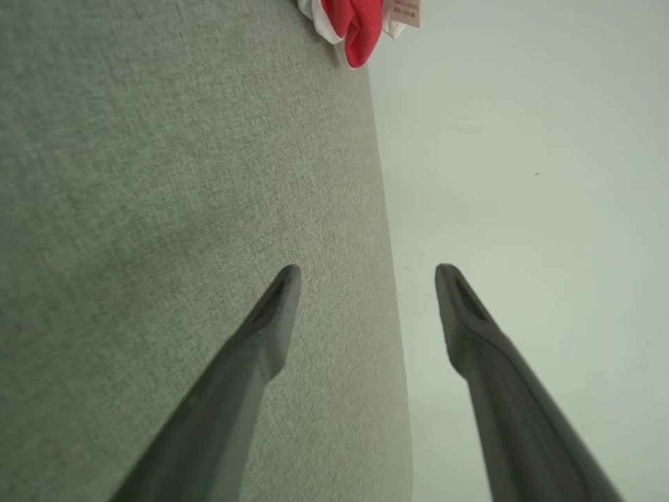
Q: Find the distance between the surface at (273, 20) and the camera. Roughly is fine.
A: 17cm.
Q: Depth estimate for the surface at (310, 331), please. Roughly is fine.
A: 20cm.
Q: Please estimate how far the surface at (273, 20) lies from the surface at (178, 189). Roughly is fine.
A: 10cm.
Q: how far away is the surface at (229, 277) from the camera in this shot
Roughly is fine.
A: 14cm.
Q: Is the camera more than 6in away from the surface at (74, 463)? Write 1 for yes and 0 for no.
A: 0
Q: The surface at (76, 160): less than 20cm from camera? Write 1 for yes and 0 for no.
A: 1
